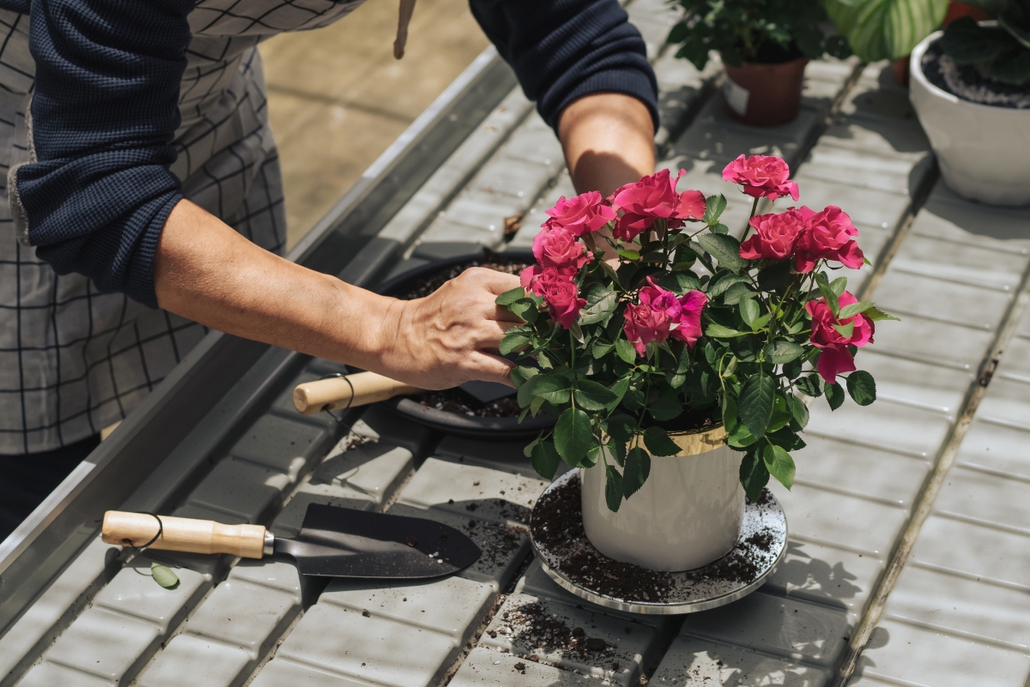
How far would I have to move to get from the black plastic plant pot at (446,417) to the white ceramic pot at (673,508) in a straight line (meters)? 0.24 m.
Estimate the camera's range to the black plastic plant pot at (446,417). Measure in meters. 1.35 m.
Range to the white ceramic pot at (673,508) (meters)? 1.18 m.
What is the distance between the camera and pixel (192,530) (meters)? 1.26 m.
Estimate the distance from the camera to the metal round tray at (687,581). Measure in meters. 1.21 m.
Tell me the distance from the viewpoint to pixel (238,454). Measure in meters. 1.37 m.
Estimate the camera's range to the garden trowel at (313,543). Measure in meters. 1.27 m.
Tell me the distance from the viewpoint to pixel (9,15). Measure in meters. 1.29 m.
